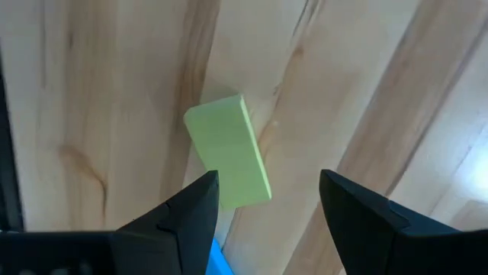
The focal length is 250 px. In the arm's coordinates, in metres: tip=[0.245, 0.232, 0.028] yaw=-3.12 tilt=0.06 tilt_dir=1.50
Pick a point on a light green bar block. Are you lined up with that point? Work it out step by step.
Light green bar block: at (228, 149)
Going straight down, the gripper lands at: (268, 146)
Error right in the picture ≈ -0.021 m
Error up in the picture ≈ 0.005 m
Picture right, in the arm's axes = (cos(yaw), sin(yaw)) = (cos(-3.12), sin(-3.12)) = (-1.000, -0.022)
Picture up, in the arm's axes = (-sin(yaw), cos(yaw)) = (0.022, -1.000)
Move = error right · picture right + error up · picture up = -0.021 · (-1.000, -0.022) + 0.005 · (0.022, -1.000) = (0.021, -0.005) m
Target = tip + move = (0.245, 0.232) + (0.021, -0.005) = (0.266, 0.227) m
Length of the move = √(0.021² + (-0.005)²) = 0.022 m
Lined up (within 0.02 m)? 0.022 ≥ 0.02, so no
